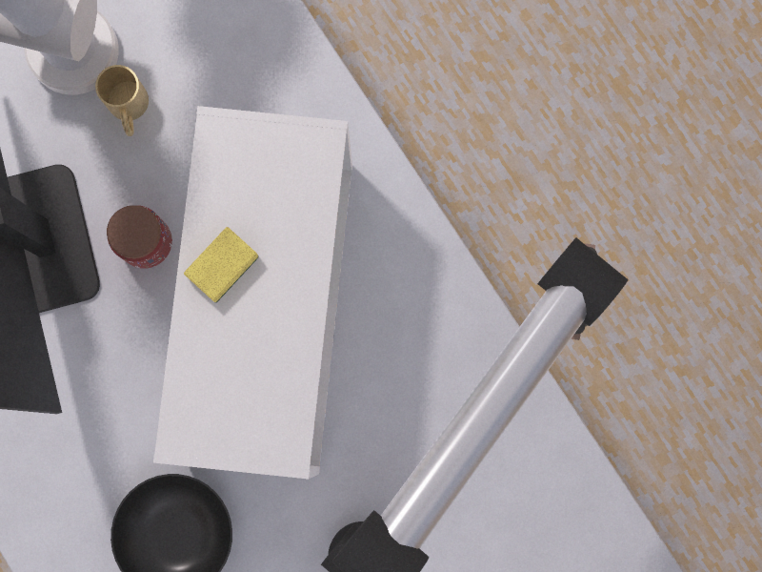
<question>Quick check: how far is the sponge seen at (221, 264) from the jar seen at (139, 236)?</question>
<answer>0.26 metres</answer>
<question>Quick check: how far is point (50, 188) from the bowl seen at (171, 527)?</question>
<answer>0.56 metres</answer>
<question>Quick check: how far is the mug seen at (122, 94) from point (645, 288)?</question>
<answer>1.26 metres</answer>
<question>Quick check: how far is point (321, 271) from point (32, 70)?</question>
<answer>0.63 metres</answer>
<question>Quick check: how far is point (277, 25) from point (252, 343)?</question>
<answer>0.59 metres</answer>
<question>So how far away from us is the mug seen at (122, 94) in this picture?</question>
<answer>1.99 metres</answer>
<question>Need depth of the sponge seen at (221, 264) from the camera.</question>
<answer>1.66 metres</answer>
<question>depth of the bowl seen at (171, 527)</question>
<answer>1.91 metres</answer>
